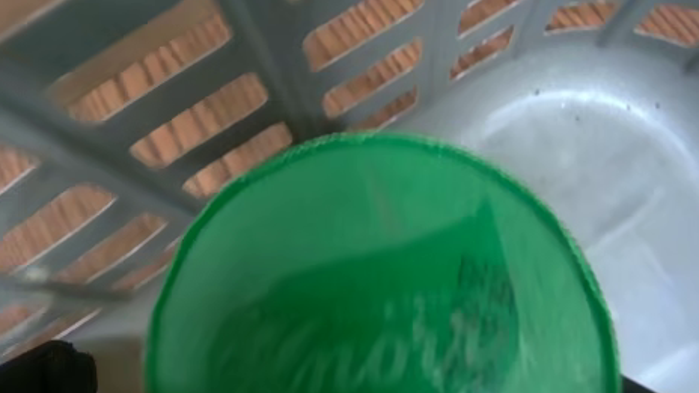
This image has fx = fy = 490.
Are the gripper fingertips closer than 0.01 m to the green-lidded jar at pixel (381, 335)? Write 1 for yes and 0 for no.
0
